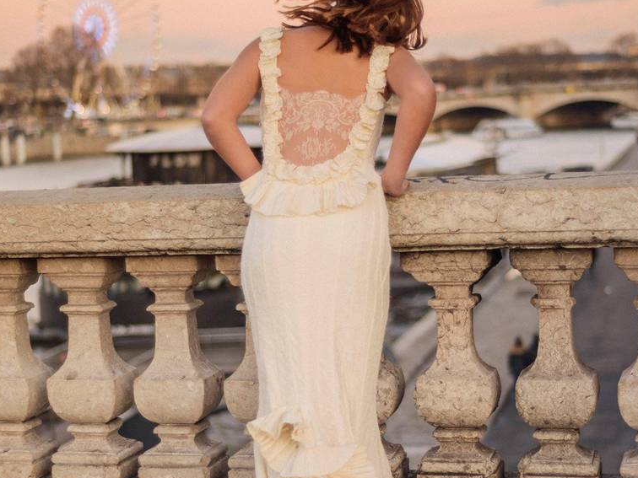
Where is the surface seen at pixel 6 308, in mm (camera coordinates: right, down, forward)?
(-981, 220, 3779)

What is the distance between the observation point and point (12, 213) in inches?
143

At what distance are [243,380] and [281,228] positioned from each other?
0.80m

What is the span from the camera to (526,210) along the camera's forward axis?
3289mm

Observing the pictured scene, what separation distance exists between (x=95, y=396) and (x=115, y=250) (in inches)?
18.4

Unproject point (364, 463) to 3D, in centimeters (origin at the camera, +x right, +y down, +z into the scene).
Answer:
(11, 57, 305)

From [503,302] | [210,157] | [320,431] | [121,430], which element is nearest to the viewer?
[320,431]

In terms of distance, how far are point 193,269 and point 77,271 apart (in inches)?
14.9

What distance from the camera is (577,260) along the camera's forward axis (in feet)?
11.1

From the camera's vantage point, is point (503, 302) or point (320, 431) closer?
point (320, 431)

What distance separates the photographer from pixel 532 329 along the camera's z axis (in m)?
21.1

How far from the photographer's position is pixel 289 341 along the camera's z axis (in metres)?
3.00

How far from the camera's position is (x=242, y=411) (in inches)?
143

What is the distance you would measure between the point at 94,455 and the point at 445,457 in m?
1.09

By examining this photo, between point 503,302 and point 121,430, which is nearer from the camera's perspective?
point 121,430

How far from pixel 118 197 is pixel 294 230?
31.9 inches

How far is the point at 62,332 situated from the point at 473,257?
84.4 ft

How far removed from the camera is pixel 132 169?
32.3m

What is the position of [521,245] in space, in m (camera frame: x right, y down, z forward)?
(0.56, 0.02, 3.34)

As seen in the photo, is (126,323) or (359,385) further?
(126,323)

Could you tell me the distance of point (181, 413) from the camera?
365cm

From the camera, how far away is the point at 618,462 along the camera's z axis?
543 inches

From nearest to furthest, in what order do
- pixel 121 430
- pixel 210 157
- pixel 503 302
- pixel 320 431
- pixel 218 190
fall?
pixel 320 431 → pixel 218 190 → pixel 121 430 → pixel 503 302 → pixel 210 157
